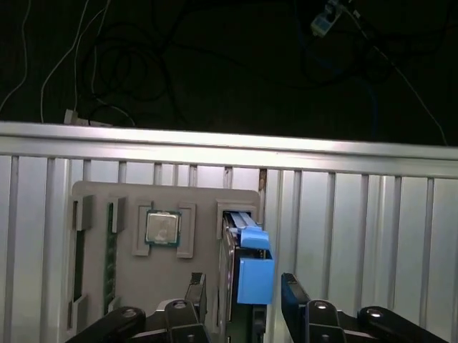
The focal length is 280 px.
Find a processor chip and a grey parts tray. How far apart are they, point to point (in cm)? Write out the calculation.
Processor chip: pixel (162, 224), depth ≈ 29.8 cm
Grey parts tray: pixel (117, 269), depth ≈ 30.8 cm
Difference across the image ≈ 7.4 cm
Depth difference = 30.8 − 29.8 = 1.0 cm
Straight-line distance = √(difference across the image² + depth difference²) = √(7.4² + 1.0²) = 7.5 cm
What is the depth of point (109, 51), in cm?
113.8
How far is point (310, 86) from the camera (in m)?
1.158
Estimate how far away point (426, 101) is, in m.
1.179
